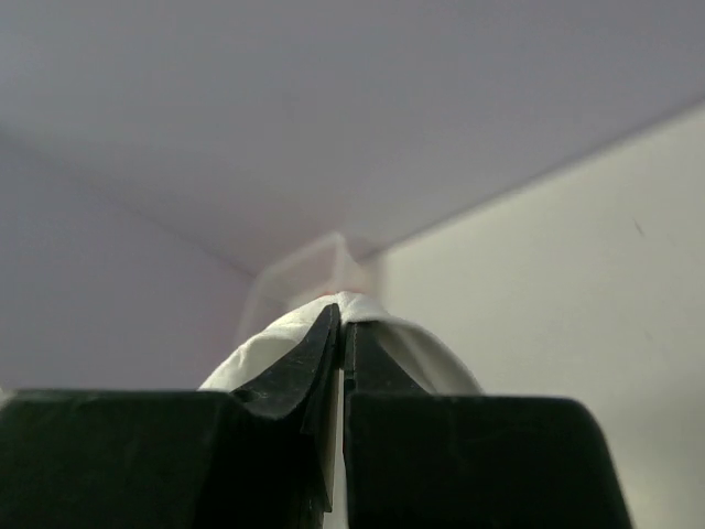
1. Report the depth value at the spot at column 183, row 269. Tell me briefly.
It's about 1.043 meters away.
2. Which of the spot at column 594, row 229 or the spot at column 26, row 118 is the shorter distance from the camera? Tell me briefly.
It's the spot at column 594, row 229.
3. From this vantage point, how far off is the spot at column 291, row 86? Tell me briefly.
It's 0.677 meters away.
